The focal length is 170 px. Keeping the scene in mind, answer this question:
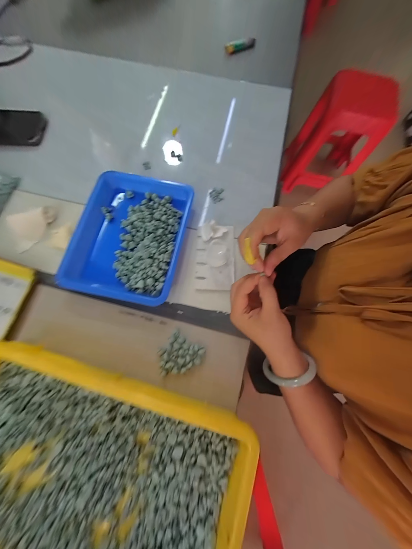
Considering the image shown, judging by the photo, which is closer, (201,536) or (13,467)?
(201,536)

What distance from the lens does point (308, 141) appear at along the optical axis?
0.967 metres

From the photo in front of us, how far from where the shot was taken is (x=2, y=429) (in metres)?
0.224

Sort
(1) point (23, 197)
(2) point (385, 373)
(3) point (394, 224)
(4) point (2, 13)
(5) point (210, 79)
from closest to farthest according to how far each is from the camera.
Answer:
(2) point (385, 373)
(3) point (394, 224)
(1) point (23, 197)
(5) point (210, 79)
(4) point (2, 13)

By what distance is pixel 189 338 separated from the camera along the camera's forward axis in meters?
0.265

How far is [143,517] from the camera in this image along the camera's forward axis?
0.693 feet

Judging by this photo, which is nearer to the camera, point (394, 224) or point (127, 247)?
point (394, 224)

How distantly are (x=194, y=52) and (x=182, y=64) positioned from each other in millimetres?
74

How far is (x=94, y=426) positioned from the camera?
0.230 metres

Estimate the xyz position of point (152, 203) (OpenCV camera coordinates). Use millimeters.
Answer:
(-95, -126, 311)

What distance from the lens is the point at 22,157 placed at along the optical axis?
0.351 metres

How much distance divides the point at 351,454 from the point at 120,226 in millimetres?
435

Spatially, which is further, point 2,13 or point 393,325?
point 2,13

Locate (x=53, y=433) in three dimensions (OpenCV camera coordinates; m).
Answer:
(-0.201, 0.209, 0.230)

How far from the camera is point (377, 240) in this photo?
20.8cm

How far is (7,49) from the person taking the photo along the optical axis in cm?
43.1

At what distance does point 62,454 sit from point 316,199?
52.4cm

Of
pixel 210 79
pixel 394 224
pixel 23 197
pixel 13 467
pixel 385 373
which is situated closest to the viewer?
pixel 385 373

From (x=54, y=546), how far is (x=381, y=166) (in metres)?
0.638

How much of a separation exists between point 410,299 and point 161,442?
0.327 meters

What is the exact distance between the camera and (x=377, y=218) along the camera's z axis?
0.234 m

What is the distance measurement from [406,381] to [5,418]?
45.2 cm

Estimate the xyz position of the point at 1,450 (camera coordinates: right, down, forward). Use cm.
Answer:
(-26.3, 22.7, 22.6)
